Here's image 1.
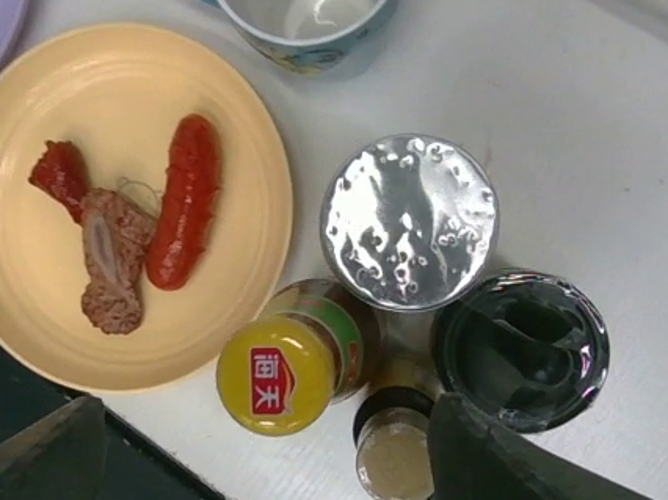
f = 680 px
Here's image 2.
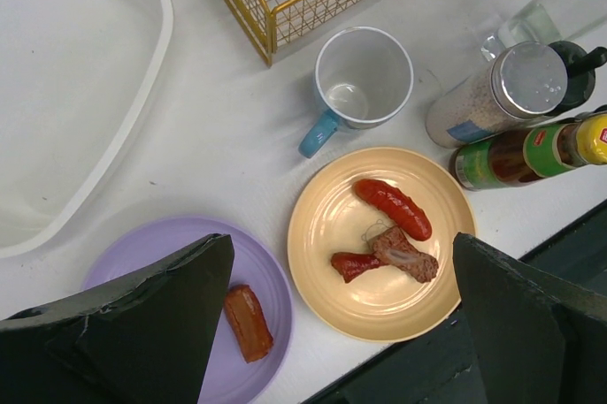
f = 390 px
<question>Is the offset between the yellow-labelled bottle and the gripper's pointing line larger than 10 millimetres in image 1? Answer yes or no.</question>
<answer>yes</answer>
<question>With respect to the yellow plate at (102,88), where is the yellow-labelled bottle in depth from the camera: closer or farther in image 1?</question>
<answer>closer</answer>
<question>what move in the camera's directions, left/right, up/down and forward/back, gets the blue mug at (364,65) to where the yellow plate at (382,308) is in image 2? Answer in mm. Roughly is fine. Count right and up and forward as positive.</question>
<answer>21, -243, 39</answer>
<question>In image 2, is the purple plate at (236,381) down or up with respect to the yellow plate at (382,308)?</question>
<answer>down</answer>
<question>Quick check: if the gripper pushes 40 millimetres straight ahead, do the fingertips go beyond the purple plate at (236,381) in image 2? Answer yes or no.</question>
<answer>yes</answer>
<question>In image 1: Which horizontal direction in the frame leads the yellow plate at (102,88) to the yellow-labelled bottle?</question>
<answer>right</answer>
